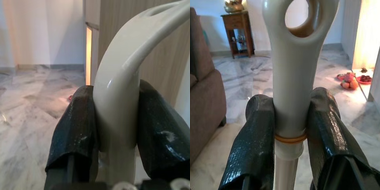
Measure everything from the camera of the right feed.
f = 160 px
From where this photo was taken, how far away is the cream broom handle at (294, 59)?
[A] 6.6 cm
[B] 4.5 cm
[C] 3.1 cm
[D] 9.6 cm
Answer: A
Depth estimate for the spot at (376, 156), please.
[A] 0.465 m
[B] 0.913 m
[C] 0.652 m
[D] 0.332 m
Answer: B
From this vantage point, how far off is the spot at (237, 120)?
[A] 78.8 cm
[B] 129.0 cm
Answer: B
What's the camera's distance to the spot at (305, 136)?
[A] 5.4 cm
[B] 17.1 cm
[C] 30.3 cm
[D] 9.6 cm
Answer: D
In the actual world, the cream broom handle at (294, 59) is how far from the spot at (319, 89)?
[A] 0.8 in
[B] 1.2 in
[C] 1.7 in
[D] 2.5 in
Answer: C
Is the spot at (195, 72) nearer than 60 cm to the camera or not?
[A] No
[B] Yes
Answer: A
